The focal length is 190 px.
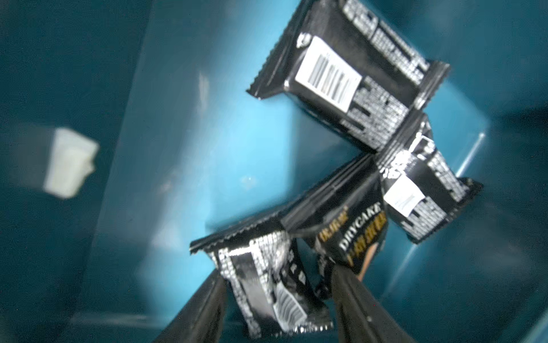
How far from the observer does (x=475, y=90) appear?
0.345ft

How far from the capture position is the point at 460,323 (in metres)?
0.111

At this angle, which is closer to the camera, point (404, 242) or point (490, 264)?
point (490, 264)

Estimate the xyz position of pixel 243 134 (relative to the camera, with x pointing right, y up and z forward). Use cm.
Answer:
(-1.5, 1.6, 8.9)

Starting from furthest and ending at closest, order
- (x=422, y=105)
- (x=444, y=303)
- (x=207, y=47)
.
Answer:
(x=444, y=303) → (x=422, y=105) → (x=207, y=47)

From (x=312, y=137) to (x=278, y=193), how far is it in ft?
0.109

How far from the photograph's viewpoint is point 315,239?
7.9 cm

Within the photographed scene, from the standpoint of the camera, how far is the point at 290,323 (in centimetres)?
9.7

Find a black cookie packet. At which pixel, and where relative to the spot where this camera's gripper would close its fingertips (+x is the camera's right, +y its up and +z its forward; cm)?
(266, 285), offset (-0.5, 0.1, -0.7)

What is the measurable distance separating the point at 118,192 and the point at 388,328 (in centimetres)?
11.1

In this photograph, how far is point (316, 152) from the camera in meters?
0.104

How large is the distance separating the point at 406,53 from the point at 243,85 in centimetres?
7.5

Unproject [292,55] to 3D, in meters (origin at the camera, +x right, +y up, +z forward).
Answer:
(0.007, 0.042, 0.074)

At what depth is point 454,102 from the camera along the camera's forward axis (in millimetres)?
116

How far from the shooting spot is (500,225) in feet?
0.356

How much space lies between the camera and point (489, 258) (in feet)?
0.355

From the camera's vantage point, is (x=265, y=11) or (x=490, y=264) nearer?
(x=265, y=11)

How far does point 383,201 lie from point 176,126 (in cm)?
9.8
